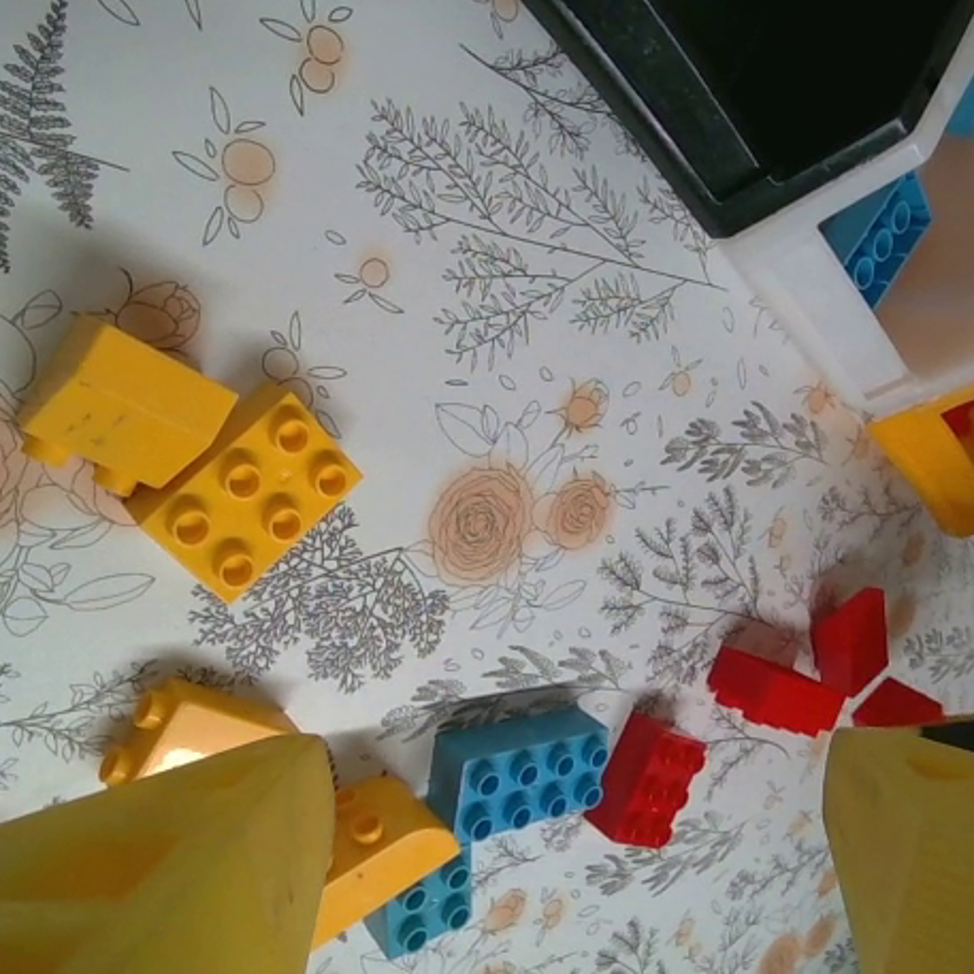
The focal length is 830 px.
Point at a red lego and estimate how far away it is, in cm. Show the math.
Position in the image: (646, 778)
Endpoints: (621, 842), (672, 727)
Span in the image = sqrt((672 - 621)^2 + (842 - 727)^2) = 126 px
True span ≈ 4.9 cm
Depth = focal length * true span / span in the image = 830 * 4.9 / 126 = 32.3 cm
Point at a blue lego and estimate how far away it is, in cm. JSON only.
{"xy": [518, 761], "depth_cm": 28.1}
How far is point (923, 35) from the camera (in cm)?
24.9
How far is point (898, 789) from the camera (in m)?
0.07
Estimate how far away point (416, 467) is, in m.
0.26
